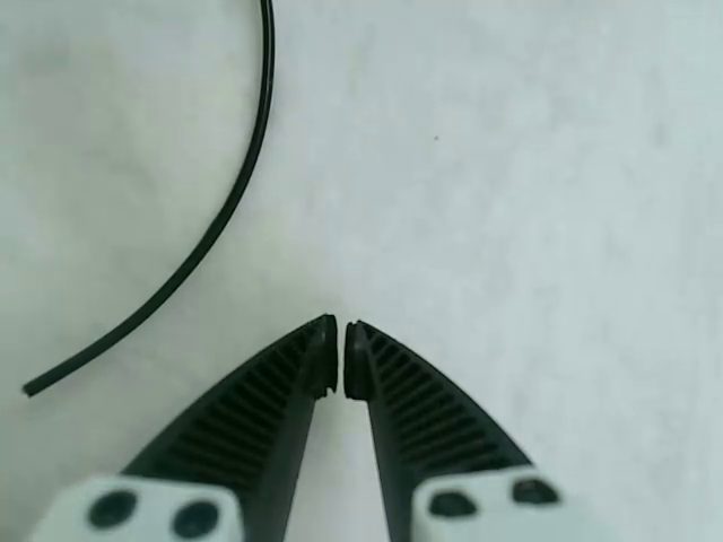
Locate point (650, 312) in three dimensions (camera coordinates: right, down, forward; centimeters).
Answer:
(8.0, 1.3, 13.9)

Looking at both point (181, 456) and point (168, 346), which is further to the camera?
point (168, 346)

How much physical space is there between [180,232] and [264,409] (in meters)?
0.065

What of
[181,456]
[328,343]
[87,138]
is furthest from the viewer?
[87,138]

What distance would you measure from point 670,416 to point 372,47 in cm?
13.0

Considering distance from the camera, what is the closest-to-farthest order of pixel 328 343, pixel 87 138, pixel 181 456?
pixel 181 456 → pixel 328 343 → pixel 87 138

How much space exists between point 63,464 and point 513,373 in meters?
0.122

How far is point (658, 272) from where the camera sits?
0.460ft

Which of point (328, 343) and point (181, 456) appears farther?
point (328, 343)

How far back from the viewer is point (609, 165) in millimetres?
143

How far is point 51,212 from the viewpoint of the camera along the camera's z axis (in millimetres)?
142

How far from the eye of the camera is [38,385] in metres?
0.136

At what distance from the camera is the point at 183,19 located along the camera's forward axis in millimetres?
147

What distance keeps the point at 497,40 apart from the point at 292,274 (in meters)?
0.088

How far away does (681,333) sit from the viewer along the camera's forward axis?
0.455 feet

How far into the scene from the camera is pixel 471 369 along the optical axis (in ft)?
0.455

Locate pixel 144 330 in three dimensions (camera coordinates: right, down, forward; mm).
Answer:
(-57, 18, 139)

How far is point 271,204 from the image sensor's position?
0.143 meters

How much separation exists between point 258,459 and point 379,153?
0.292ft

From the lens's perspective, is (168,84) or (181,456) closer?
(181,456)

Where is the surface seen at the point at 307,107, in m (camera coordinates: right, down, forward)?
(-0.013, -0.044, 0.145)

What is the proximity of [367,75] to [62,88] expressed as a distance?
3.41 inches

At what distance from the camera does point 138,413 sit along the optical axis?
0.137 metres
